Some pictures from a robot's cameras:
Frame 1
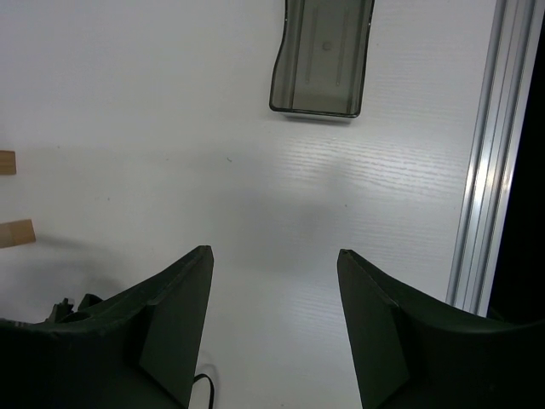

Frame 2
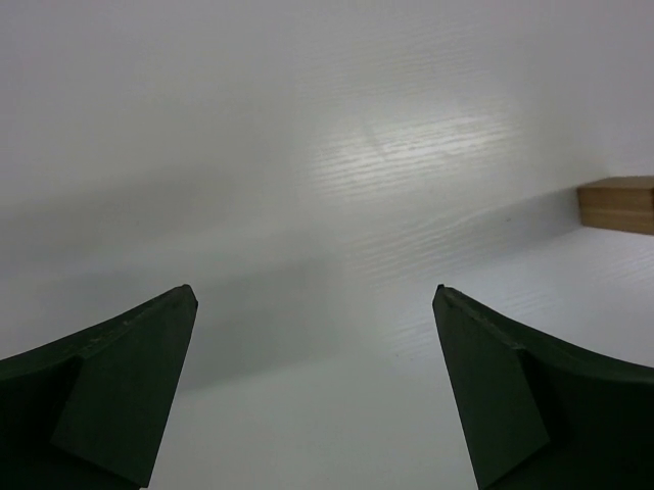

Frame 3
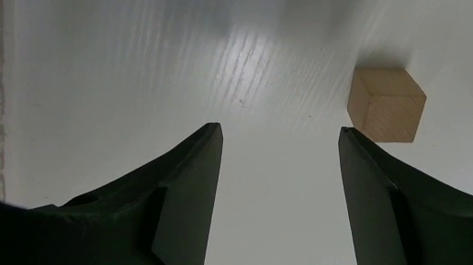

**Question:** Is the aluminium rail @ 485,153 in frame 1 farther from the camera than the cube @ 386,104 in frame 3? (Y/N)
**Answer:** Y

